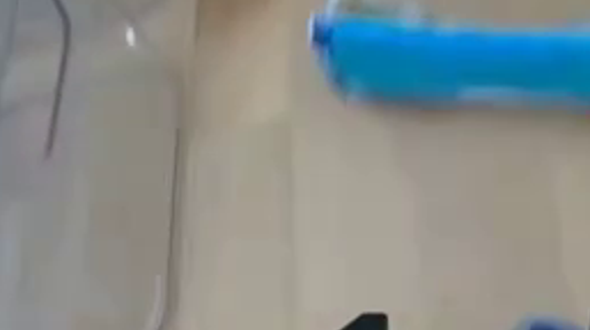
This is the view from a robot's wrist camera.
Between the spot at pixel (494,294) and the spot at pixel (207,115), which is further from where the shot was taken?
the spot at pixel (207,115)
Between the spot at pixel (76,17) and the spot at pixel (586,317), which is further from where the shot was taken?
the spot at pixel (76,17)
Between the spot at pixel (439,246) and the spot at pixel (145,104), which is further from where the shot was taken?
the spot at pixel (145,104)
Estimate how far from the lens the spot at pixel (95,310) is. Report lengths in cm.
around 30.5 centimeters
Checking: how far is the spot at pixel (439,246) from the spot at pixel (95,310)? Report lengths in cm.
around 14.3 centimeters
